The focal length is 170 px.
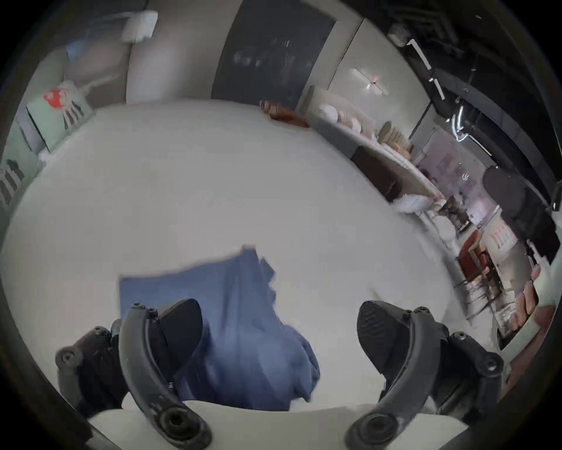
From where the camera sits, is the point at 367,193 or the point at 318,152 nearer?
the point at 367,193

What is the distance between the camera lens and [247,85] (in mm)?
1947

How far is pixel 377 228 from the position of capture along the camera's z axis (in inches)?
17.34

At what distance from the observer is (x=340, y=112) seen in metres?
2.292

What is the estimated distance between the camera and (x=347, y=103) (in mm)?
2468

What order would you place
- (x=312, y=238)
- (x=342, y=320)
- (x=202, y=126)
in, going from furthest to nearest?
(x=202, y=126)
(x=312, y=238)
(x=342, y=320)

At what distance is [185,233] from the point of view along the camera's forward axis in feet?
0.747

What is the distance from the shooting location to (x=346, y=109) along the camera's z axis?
249.8cm

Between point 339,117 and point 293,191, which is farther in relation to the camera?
point 339,117

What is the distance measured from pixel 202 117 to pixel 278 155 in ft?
1.361

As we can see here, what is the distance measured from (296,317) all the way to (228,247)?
14.0 centimetres

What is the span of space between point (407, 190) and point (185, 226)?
6.208ft

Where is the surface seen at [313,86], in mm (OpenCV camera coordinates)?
(546, -2324, 2144)

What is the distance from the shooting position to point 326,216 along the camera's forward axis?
14.90 inches

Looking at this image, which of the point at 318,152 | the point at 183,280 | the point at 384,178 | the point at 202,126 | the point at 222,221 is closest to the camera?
the point at 183,280

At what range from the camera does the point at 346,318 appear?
0.221 metres

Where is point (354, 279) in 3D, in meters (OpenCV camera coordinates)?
(0.136, 0.102, 0.282)

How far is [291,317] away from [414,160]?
7189 mm

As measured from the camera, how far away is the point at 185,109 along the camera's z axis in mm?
615

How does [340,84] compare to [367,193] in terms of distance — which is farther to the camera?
[340,84]

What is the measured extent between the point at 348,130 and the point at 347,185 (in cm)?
205.7

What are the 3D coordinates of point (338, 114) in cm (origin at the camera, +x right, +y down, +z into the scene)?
(93.6, -181.9, 226.3)

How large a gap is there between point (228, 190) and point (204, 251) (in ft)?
0.484
